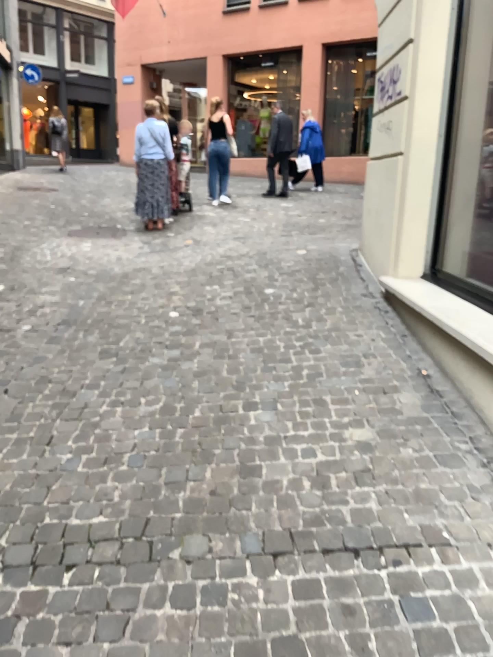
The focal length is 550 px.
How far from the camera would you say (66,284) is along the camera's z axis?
4863mm

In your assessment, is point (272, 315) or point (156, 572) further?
point (272, 315)

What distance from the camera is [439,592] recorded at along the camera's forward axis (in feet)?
5.41

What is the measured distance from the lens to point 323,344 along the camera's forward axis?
135 inches

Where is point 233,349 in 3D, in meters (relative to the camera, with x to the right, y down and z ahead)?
(-0.07, 0.17, 3.41)

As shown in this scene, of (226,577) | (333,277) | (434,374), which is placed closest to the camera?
(226,577)

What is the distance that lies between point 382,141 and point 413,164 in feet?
1.85

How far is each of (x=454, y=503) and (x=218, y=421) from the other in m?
1.10

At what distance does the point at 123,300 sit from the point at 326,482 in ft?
8.99

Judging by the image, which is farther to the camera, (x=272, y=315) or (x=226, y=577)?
(x=272, y=315)

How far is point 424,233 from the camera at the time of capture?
12.9ft

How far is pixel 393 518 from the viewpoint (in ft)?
6.43

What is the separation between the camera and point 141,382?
120 inches

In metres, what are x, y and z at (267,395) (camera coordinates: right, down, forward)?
(0.11, 0.38, 2.84)

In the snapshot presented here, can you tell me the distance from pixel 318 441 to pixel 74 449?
42.5 inches

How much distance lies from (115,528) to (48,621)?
1.30ft

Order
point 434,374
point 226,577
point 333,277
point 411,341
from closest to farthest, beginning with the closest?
point 226,577 < point 434,374 < point 411,341 < point 333,277

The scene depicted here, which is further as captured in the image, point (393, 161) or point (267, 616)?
point (393, 161)

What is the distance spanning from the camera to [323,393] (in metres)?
2.85

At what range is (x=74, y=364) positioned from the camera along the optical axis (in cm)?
330

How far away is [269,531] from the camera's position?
75.7 inches

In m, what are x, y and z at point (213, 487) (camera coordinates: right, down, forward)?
(-0.13, 0.65, 2.15)

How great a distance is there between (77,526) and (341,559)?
0.93 metres
